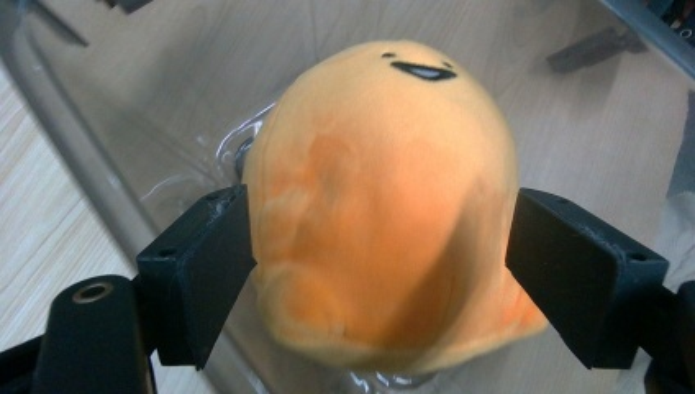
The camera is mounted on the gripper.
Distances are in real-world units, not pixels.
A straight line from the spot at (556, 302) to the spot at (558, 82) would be 221 mm long.
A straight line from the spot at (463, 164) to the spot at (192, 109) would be 194 mm long.
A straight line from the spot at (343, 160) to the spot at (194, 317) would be 71 mm long.
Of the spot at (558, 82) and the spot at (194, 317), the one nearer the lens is the spot at (194, 317).
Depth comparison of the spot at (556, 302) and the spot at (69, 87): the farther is the spot at (69, 87).
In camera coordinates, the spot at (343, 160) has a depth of 123 mm.
